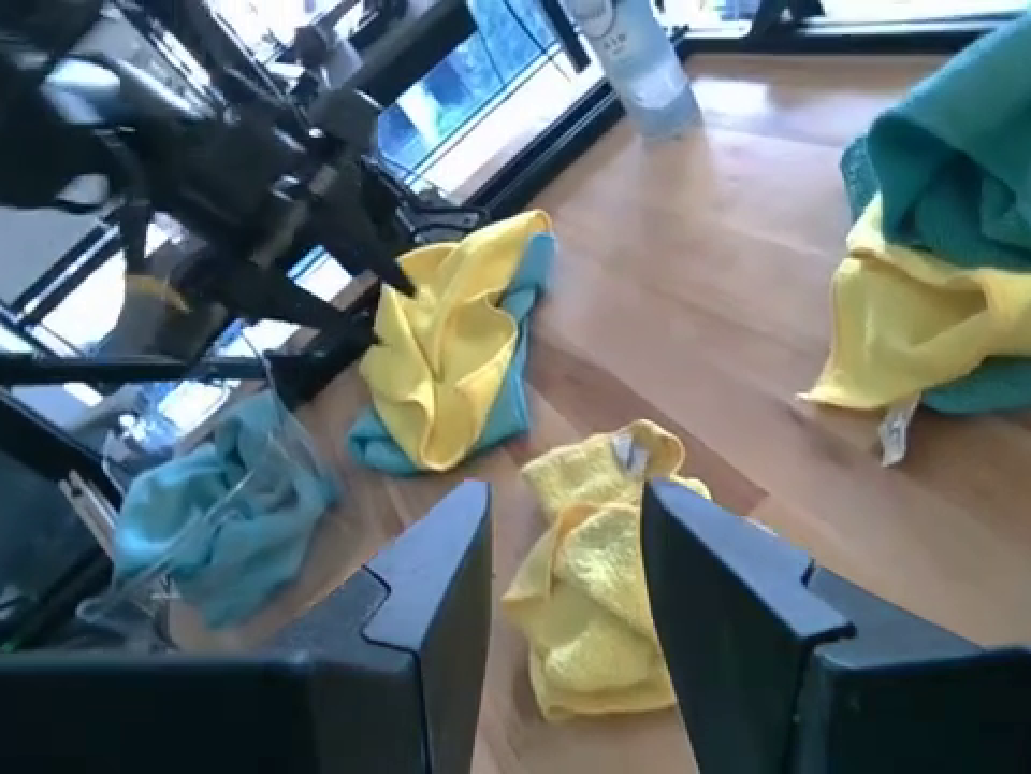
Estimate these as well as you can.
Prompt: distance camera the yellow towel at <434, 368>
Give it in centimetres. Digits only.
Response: 54.3

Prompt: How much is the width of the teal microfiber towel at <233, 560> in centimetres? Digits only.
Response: 13.2

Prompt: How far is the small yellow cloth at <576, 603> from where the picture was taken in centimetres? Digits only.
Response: 32.3

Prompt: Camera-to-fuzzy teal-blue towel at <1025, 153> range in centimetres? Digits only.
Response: 28.2

